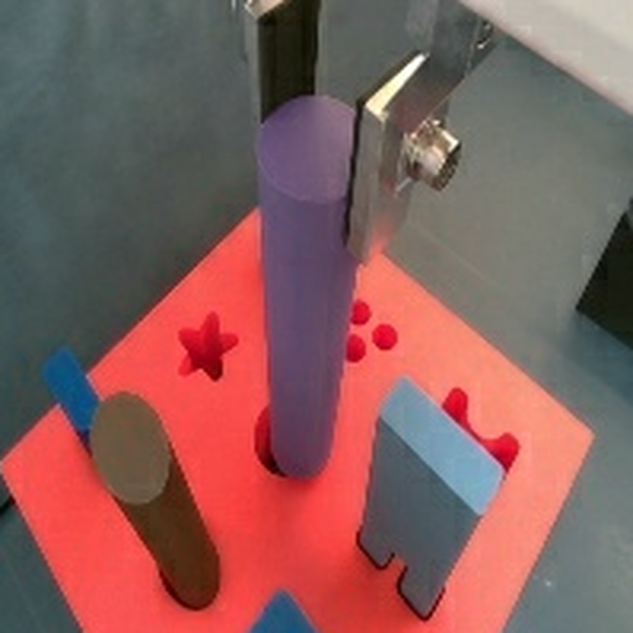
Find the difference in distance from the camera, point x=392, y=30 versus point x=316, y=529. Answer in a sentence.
Point x=392, y=30 sits 9 in further back.
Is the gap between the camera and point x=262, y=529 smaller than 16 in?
Yes.
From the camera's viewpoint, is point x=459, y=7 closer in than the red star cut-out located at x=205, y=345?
Yes.
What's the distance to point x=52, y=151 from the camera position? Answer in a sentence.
Its depth is about 12 in.
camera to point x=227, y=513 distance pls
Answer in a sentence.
Point x=227, y=513 sits about 10 in away.
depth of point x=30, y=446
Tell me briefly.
11 in from the camera.
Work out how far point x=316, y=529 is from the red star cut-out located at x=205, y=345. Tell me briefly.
~5 in
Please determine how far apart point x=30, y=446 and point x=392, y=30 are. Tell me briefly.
About 16 in.
